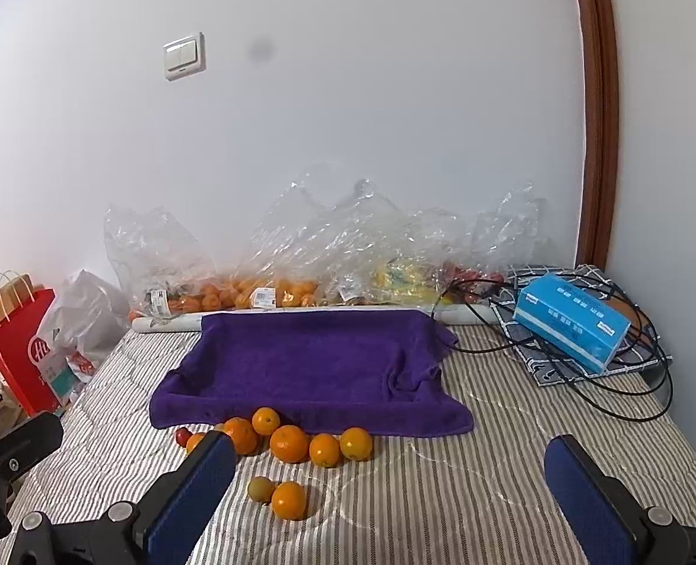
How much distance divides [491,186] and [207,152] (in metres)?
0.554

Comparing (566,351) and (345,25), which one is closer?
(566,351)

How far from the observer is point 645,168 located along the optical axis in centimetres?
45.2

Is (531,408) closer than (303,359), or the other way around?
(531,408)

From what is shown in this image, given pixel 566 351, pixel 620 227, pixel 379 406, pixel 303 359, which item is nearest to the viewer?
pixel 379 406

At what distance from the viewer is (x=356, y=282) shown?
0.604 metres

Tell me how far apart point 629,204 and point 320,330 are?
1.980ft

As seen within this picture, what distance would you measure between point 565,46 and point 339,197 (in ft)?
1.811

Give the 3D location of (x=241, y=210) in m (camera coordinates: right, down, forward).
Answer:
(-0.212, -0.146, 0.699)

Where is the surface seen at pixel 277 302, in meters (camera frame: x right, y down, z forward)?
(-0.124, 0.033, 0.637)

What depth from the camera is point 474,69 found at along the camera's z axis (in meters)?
0.561

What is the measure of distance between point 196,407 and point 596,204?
0.778 meters

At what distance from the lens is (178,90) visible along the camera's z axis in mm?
603

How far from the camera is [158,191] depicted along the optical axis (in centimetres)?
68.9

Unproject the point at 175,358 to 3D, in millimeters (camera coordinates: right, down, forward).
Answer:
(-294, 119, 558)

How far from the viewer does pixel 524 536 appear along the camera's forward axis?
233 millimetres

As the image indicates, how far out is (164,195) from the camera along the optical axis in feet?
2.271

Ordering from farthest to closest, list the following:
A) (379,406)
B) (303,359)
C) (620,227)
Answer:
(620,227)
(303,359)
(379,406)

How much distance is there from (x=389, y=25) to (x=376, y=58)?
0.074 m

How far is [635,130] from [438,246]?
438 mm

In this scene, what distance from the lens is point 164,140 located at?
644mm

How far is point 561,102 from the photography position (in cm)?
56.3

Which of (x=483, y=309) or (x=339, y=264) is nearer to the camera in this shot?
(x=483, y=309)
